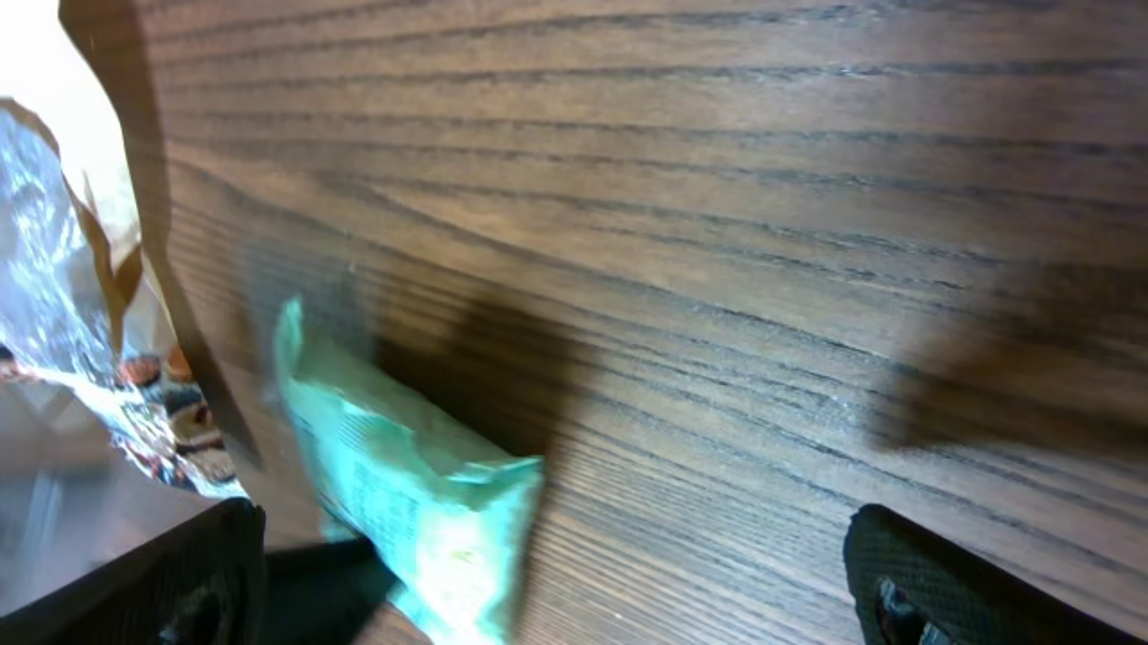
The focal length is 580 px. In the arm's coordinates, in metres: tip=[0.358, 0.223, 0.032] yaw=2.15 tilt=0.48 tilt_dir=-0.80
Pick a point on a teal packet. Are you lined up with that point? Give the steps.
Teal packet: pixel (420, 484)
Where the gripper would land: (652, 402)
Error right in the image ≈ -0.048 m
Error up in the image ≈ -0.026 m
Image right, in the arm's axes = (cos(yaw), sin(yaw)) = (cos(2.15), sin(2.15)) = (-0.547, 0.837)
Image up, in the arm's axes = (-sin(yaw), cos(yaw)) = (-0.837, -0.547)
Move = error right × image right + error up × image up = -0.048 × (-0.547, 0.837) + (-0.026) × (-0.837, -0.547) = (0.048, -0.026) m
Target = tip + move = (0.358, 0.223) + (0.048, -0.026) = (0.406, 0.197) m
Length of the move = √(0.048² + (-0.026)²) = 0.055 m
Lined up (within 0.02 m)? 0.055 ≥ 0.02, so no
